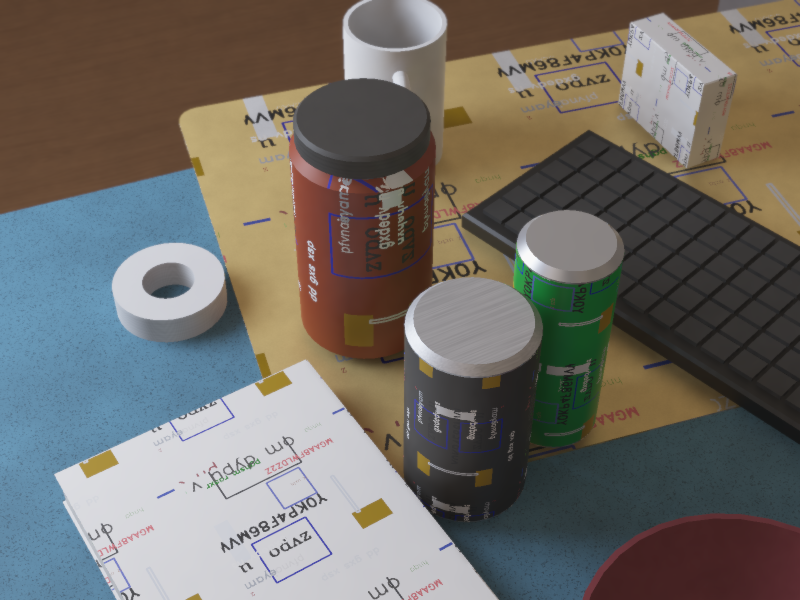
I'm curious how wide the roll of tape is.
Approximately 6.6 centimeters

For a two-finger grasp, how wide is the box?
Approximately 9.2 centimeters

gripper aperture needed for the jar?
Approximately 7.6 centimeters

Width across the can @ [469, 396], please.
Approximately 6.4 centimeters

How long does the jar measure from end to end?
Approximately 16.2 centimeters

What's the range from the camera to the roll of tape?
Approximately 75.4 centimeters

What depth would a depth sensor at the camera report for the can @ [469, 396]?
Approximately 59.4 centimeters

